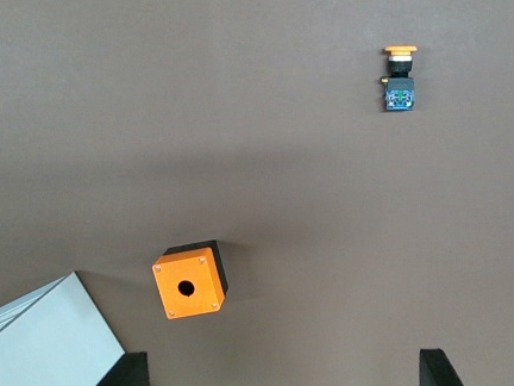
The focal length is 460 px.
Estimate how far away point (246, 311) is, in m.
0.670
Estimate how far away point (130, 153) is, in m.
0.617
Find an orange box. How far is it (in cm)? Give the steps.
Pixel: (188, 272)
Opposite edges: (158, 289), (223, 272)
Size in pixels = √((223 − 158)² + (289 − 272)²) = 67 px
Actual size ≈ 8.5 cm
Depth = focal length × actual size / size in pixels = 460 × 8.5 / 67 = 58.4 cm
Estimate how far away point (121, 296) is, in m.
0.666
